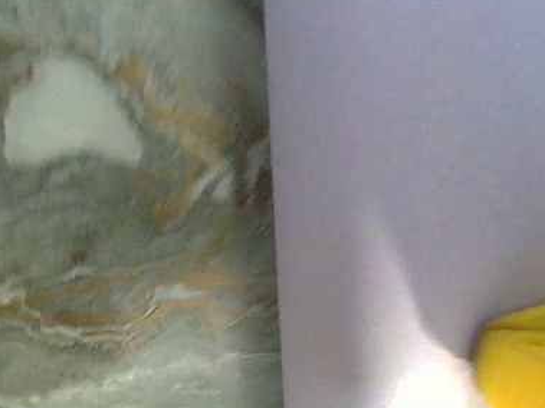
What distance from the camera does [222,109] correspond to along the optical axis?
4.12 inches

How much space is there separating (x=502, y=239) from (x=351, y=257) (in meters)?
0.043

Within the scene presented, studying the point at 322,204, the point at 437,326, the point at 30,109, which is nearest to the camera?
the point at 30,109

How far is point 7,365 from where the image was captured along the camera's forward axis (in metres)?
0.101

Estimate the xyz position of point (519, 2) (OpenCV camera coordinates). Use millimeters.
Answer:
(54, -44, 124)

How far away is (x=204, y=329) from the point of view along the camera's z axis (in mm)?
113

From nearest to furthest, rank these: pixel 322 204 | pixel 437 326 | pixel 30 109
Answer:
pixel 30 109
pixel 322 204
pixel 437 326

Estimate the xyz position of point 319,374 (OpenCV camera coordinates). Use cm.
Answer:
(1.1, 3.9, 12.7)

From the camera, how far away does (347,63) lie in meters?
0.112

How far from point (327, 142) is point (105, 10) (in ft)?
0.153

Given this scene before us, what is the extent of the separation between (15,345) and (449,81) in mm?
101

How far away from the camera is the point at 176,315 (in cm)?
11.0

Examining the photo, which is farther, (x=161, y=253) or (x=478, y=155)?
(x=478, y=155)

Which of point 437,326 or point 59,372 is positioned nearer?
point 59,372

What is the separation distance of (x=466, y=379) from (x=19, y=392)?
108 mm

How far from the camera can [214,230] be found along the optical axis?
0.359 ft

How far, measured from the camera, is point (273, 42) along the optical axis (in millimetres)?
105

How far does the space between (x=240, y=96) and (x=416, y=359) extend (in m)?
0.078

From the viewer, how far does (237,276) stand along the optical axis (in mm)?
114

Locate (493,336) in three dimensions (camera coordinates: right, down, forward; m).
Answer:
(0.055, 0.033, 0.135)

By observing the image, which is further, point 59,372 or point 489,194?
point 489,194

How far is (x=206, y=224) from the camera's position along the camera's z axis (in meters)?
0.108

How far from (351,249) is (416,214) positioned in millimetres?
18
